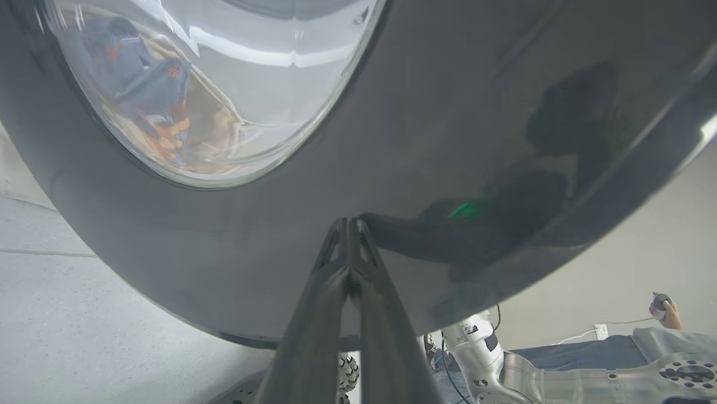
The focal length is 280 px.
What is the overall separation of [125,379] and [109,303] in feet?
0.446

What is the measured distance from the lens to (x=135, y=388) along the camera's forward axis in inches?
18.59

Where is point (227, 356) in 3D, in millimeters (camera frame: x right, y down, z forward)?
(-296, 361, 626)

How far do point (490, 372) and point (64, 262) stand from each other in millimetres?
696

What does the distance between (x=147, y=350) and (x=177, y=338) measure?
57 millimetres

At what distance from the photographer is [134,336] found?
0.486m

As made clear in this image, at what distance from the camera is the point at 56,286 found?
40.9 centimetres

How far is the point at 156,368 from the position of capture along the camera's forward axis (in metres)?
0.505

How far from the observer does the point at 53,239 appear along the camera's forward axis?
0.416 metres

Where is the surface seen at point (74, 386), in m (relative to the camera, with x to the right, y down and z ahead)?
(-0.442, 0.293, 0.404)

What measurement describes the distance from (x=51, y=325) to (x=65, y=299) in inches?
1.59

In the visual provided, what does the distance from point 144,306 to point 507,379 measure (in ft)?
2.096

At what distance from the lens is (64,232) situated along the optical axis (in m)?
0.431

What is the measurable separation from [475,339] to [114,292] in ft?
2.024

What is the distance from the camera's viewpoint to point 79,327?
42.4cm

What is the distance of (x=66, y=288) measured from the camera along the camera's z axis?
420mm

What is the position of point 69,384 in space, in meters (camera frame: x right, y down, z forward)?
(-0.446, 0.287, 0.398)

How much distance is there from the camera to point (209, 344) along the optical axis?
0.597 metres
